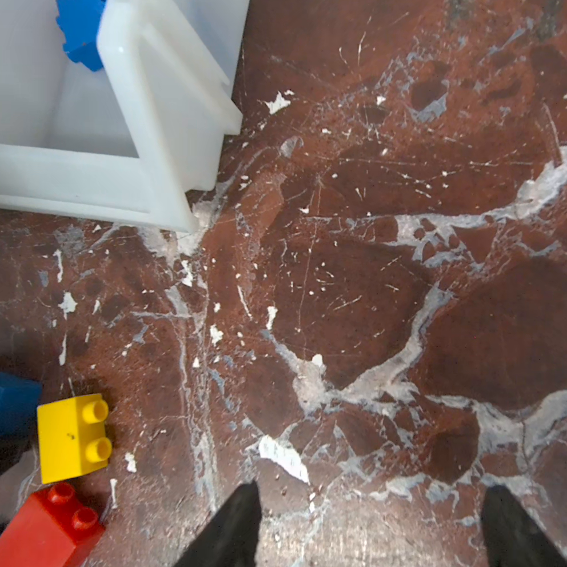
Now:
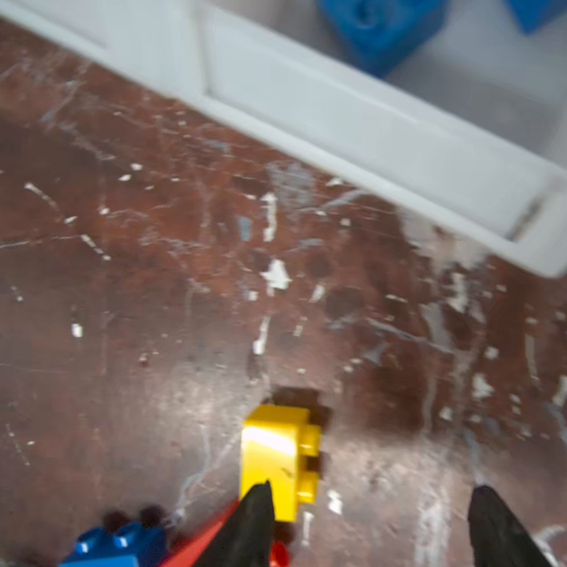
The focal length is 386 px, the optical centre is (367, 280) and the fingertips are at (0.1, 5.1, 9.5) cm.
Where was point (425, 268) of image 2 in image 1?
[163, 264]
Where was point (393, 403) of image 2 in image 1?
[158, 368]
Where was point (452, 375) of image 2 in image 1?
[195, 332]
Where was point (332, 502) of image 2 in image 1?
[128, 463]
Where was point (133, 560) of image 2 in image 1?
out of view
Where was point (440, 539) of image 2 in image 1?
[212, 466]
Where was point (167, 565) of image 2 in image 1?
out of view
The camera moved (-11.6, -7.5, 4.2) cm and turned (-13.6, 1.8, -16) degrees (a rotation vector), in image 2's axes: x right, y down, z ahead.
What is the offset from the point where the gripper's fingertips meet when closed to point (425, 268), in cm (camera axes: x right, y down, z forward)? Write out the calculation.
Same point in image 1: (163, 264)
Lens distortion: small
Without the rotation = (163, 264) rotated by (13.6, -1.8, 16) degrees = (162, 107)
Shift in x = 162 - 425 = -263 px
Pixels from centre = 162 - 367 = -205 px
Depth = (focal length * move right - pixels from centre * move ahead) / shift = (386 * (-11.6) - (-205) * 4.2) / (-263) = (-4477.6 - (-861)) / (-263) = -3616.6 / (-263) = 13.8 cm
Right of the camera = (x - centre x) * depth / focal length = (425 - 367) * 13.8 / 386 = 2.1 cm
Down from the camera = (y - centre y) * depth / focal length = (268 - 280) * 13.8 / 386 = -0.4 cm
Offset = (right, down, depth) - fingertips = (2.1, -0.4, 13.8) - (0.1, 5.1, 9.5) = (2.0, -5.5, 4.3) cm
Would closing now pinch that exact spot? no
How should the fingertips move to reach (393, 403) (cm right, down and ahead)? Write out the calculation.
Same point in image 1: (158, 368)
Lens distortion: small
Without the rotation = (158, 368) rotated by (13.6, -1.8, 16) degrees = (140, 214)
Shift in x = 140 - 393 = -253 px
Pixels from centre = 140 - 367 = -227 px
Depth = (focal length * move right - pixels from centre * move ahead) / shift = (386 * (-11.6) - (-227) * 4.2) / (-253) = (-4477.6 - (-953.4)) / (-253) = -3524.2 / (-253) = 13.9 cm
Right of the camera ~ 0.9 cm
Down from the camera ~ 4.2 cm
Offset = (right, down, depth) - fingertips = (0.9, 4.2, 13.9) - (0.1, 5.1, 9.5) = (0.8, -0.9, 4.4) cm
Would closing now pinch that exact spot? no
